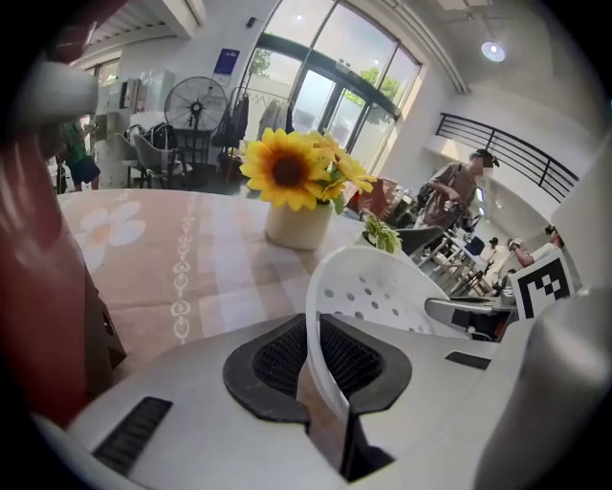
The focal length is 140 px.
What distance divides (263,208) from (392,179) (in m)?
4.389

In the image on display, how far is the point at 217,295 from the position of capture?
4.93 inches

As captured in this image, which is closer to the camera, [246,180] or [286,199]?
[286,199]

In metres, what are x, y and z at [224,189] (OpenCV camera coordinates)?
(-1.217, -0.767, 1.797)

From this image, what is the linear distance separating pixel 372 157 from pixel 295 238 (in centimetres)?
414.1

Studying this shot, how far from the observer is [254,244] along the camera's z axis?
19.4cm

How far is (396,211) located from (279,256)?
3.870m

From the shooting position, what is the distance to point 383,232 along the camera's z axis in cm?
23.1

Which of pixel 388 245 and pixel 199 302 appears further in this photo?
pixel 388 245

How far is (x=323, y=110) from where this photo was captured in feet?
7.417

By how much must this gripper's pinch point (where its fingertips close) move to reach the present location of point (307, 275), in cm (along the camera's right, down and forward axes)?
(-1.3, -1.3, 8.1)

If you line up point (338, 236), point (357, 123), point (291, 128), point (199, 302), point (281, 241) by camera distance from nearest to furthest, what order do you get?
point (199, 302), point (281, 241), point (338, 236), point (291, 128), point (357, 123)

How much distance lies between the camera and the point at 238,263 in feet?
0.529

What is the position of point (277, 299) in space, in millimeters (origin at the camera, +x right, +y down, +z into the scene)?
(-35, 58, 148)

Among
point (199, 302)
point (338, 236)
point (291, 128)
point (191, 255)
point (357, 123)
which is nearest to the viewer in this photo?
point (199, 302)

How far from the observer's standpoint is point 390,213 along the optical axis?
3290 mm

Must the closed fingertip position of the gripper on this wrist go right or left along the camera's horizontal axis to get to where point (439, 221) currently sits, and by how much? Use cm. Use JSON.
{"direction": "right", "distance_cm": 113.9}

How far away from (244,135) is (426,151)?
4.753m

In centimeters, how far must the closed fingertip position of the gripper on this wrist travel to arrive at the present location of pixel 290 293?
5.8

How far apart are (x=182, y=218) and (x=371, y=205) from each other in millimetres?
2379

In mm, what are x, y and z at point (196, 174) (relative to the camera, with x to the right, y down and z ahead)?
(-1792, -1096, 1802)

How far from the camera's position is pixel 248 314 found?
0.125 meters

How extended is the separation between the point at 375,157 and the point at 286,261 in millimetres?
4210

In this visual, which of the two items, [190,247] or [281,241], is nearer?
[190,247]

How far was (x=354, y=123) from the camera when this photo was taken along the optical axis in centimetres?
258.7

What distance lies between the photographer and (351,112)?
2.397m
